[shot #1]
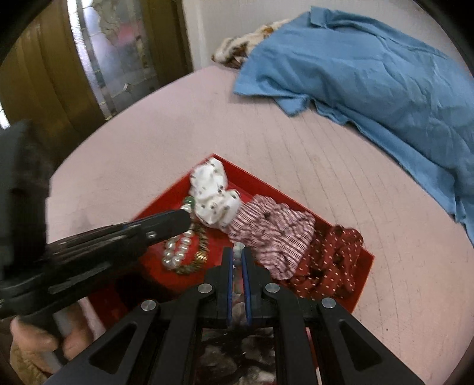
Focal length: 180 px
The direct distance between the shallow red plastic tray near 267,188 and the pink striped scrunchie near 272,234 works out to 65 mm.
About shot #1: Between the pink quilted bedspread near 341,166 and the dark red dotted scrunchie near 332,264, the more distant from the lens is the pink quilted bedspread.
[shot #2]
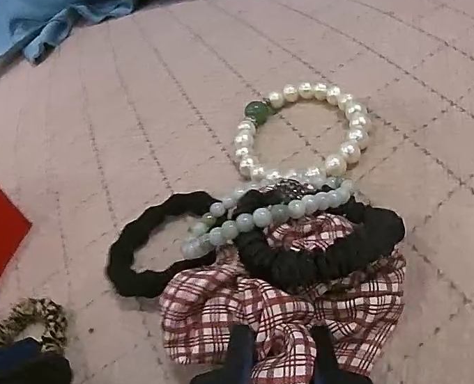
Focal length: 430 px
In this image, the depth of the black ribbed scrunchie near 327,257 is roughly 119 mm.
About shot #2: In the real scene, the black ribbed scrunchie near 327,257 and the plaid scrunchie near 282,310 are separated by 20 mm, point to point.
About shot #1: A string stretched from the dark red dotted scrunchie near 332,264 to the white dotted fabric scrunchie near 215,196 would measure 127 mm.
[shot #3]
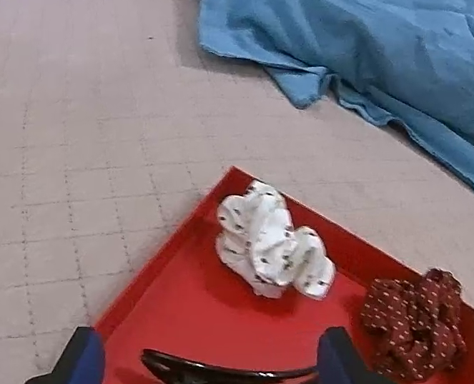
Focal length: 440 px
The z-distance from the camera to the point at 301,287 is 268 mm.
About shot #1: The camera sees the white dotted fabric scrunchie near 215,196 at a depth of 170 mm.
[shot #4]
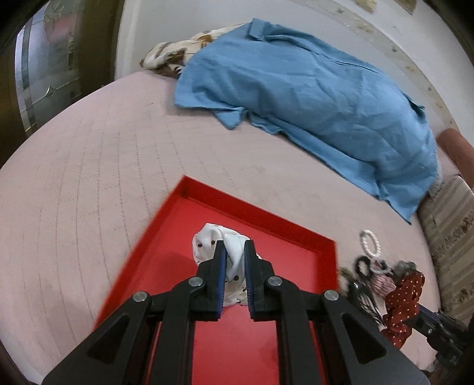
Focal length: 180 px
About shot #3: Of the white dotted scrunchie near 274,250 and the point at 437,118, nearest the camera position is the white dotted scrunchie near 274,250.
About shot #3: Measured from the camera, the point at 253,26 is 579 mm away.
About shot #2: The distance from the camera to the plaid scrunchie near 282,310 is 114 mm.
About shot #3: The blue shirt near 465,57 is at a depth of 521 mm.
